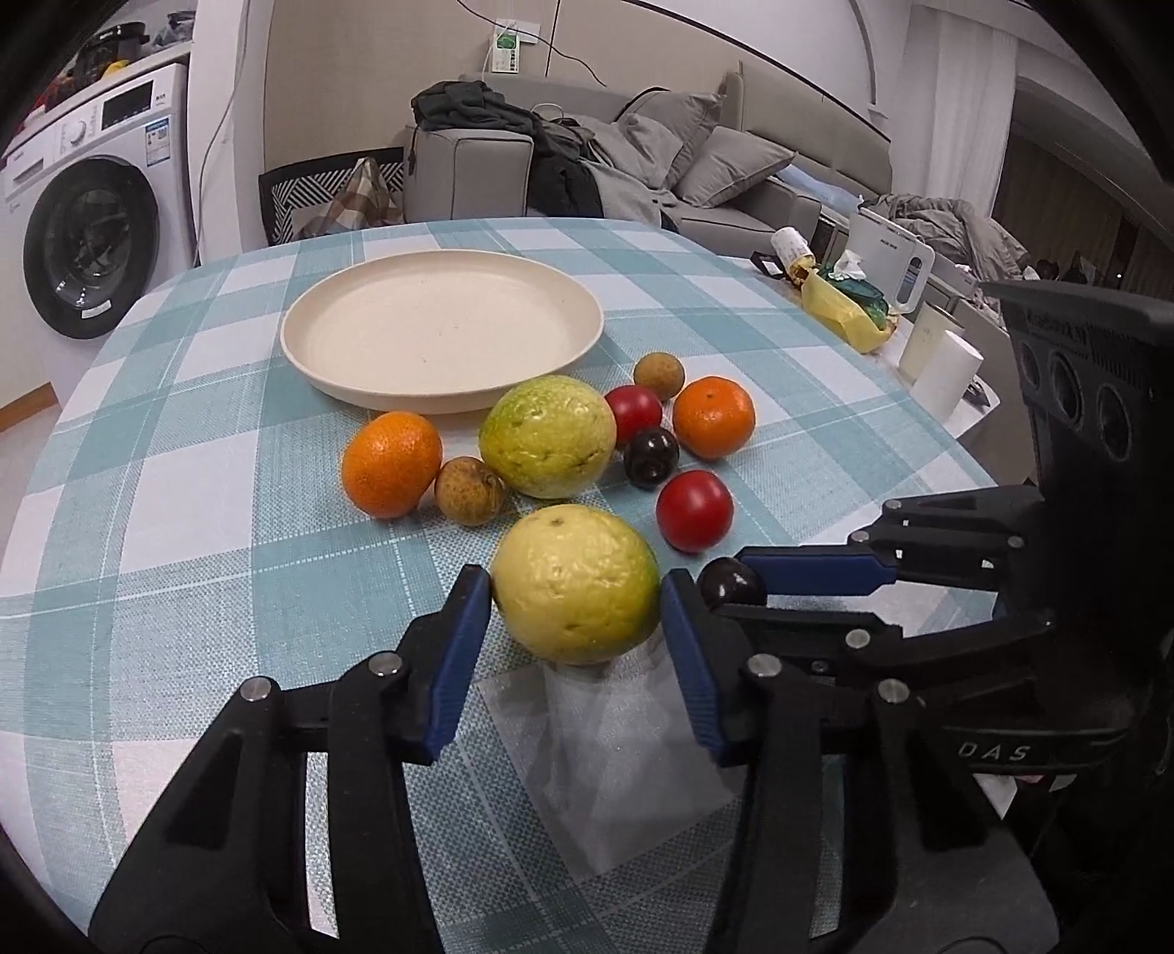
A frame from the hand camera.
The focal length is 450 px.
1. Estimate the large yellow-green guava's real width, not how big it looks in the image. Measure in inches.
1.8 inches
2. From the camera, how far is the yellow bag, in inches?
22.9 inches
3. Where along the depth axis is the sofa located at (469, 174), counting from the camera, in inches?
32.3 inches
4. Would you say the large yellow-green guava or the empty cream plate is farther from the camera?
the empty cream plate
